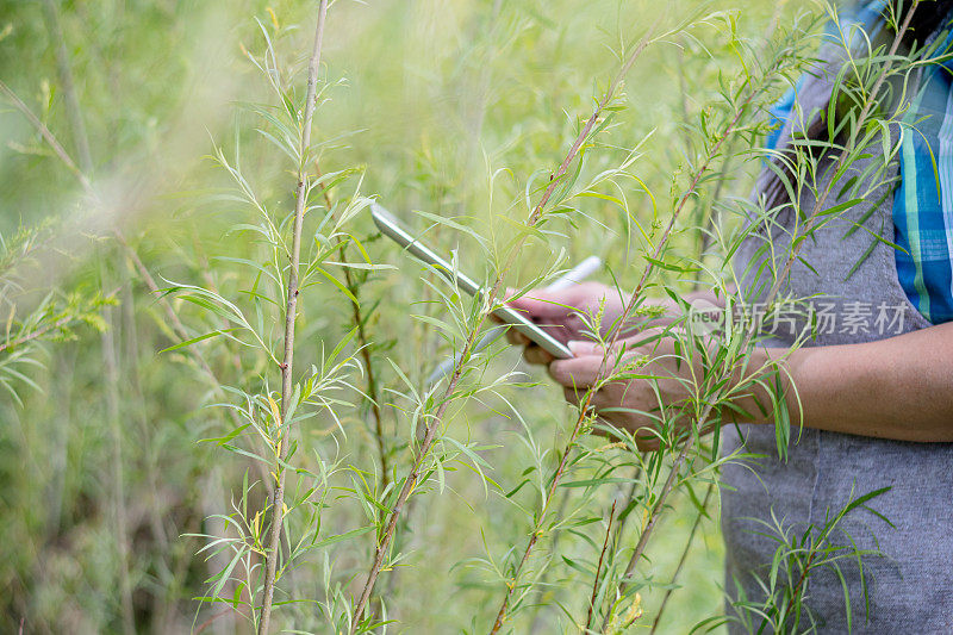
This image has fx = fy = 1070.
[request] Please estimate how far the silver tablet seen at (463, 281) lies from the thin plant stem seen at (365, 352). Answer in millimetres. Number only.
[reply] 225
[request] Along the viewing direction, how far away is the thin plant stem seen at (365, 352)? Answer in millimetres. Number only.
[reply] 1087
